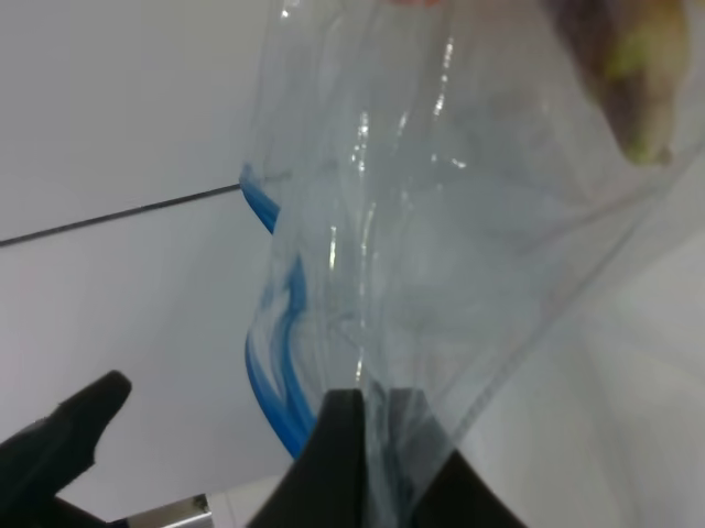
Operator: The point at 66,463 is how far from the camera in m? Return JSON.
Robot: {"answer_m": 0.097}
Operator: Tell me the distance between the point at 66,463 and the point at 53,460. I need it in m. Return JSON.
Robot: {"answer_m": 0.002}
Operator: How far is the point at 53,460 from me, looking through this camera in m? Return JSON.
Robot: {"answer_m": 0.095}
